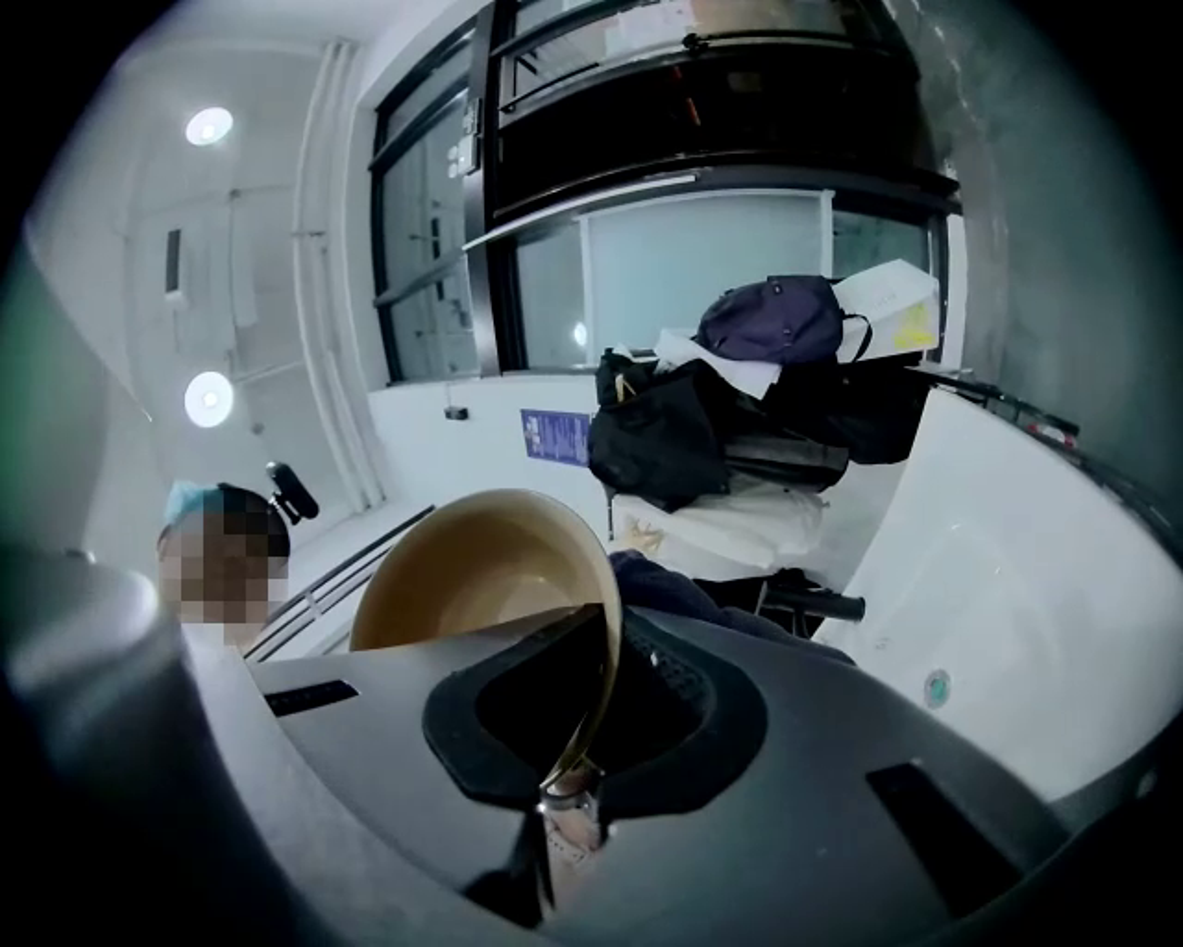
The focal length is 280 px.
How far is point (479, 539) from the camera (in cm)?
13.6
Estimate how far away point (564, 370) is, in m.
1.55
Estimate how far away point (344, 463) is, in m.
2.42
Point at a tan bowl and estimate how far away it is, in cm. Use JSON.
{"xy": [494, 557], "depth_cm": 13.7}
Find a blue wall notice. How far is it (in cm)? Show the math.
Pixel: (557, 435)
Edge pixels: (552, 461), (556, 413)
Size in the image = √((556 − 552)² + (461 − 413)²) = 48 px
Actual size ≈ 26.6 cm
Distance from the camera = focal length × actual size / size in the image = 280 × 26.6 / 48 = 155.2 cm
